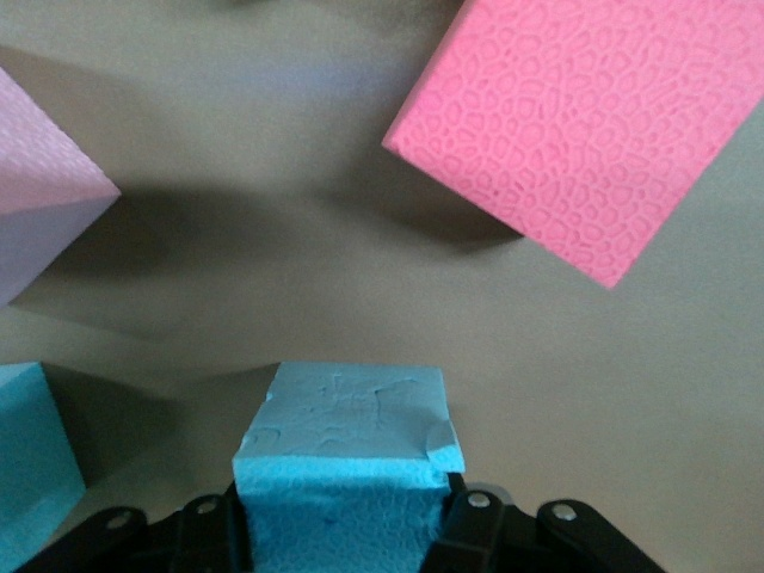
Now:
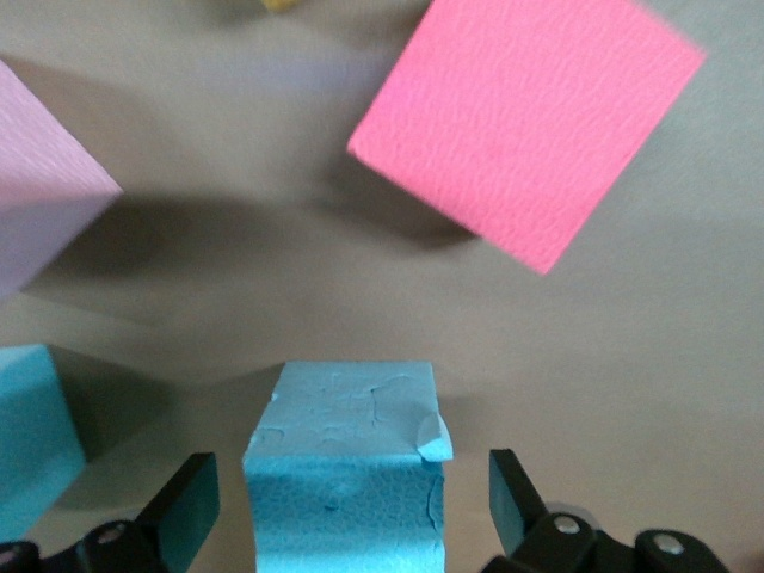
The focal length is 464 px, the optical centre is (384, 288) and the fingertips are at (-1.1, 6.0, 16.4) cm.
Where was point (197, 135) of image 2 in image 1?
[204, 131]
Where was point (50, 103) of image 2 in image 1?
[39, 96]
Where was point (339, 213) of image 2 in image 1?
[360, 214]
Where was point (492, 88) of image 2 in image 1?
[560, 73]
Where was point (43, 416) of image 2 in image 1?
[39, 440]
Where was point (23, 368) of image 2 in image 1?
[16, 388]
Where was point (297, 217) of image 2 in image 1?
[314, 220]
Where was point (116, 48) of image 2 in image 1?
[112, 34]
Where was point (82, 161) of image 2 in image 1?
[77, 162]
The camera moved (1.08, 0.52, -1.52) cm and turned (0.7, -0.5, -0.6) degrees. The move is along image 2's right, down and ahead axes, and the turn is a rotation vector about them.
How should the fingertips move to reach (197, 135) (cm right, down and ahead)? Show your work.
Same point in image 1: (204, 131)
Lens distortion: small
With the camera's turn undone = (204, 131) rotated by (-0.7, 0.5, 0.6) degrees = (211, 136)
Parallax in x = 211 - 197 = 14 px
Pixels from centre = 211 - 384 = -173 px
Depth = (focal length * move right - pixels from centre * move ahead) / parallax = (464 * 1.08 - (-173) * (-1.52)) / 14 = (501.12 - 262.96) / 14 = 238.16 / 14 = 17.0 cm
Right of the camera = (x - centre x) * depth / focal length = (197 - 384) * 17.0 / 464 = -6.9 cm
Down from the camera = (y - centre y) * depth / focal length = (135 - 288) * 17.0 / 464 = -5.6 cm
Offset = (right, down, depth) - fingertips = (-6.9, -5.6, 17.0) - (-1.1, 6.0, 16.4) = (-5.8, -11.6, 0.6) cm
Between the fingers? no
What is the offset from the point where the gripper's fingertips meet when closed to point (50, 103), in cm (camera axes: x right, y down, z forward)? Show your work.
Same point in image 1: (39, 96)
Lens distortion: small
With the camera's turn undone = (39, 96) rotated by (-0.7, 0.5, 0.6) degrees = (49, 100)
Parallax in y = 100 - 103 = -3 px, too small to triangulate
Depth by eye: about 15.9 cm
Right of the camera: about -11.6 cm
Down from the camera: about -6.4 cm
Offset = (right, down, depth) - fingertips = (-11.6, -6.4, 15.9) - (-1.1, 6.0, 16.4) = (-10.5, -12.4, -0.5) cm
Between the fingers? no
